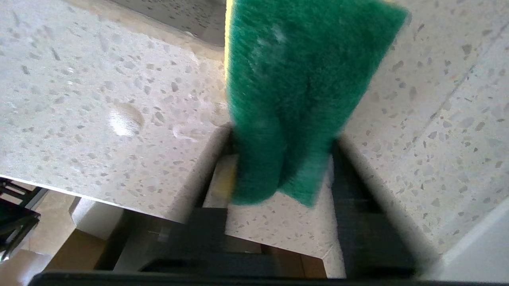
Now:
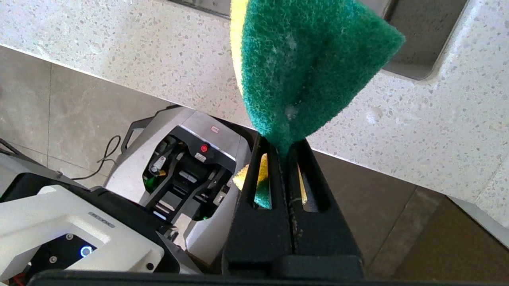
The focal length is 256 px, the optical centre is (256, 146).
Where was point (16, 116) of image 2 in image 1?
out of view
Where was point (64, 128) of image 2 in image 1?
out of view
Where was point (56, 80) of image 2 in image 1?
out of view
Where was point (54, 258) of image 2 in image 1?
out of view
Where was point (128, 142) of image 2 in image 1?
out of view
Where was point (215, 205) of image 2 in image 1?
hidden
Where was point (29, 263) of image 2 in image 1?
out of view
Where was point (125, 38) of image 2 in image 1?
out of view
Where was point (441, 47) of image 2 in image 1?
out of view
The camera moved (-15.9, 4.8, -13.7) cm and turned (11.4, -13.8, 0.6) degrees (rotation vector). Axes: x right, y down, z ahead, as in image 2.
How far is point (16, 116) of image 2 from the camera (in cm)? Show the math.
Match in image 1: out of view, so can't triangulate
Depth ≈ 151.0 cm
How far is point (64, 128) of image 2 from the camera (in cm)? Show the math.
Match in image 1: out of view, so can't triangulate
Depth ≈ 148.4 cm
